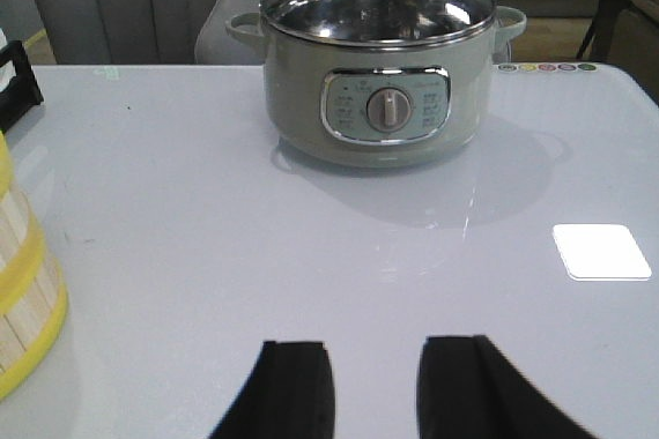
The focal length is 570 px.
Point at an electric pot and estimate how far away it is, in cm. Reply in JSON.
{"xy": [376, 53], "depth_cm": 49.3}
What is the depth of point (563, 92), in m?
0.742
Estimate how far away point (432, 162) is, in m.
0.607
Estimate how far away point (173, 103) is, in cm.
71.6
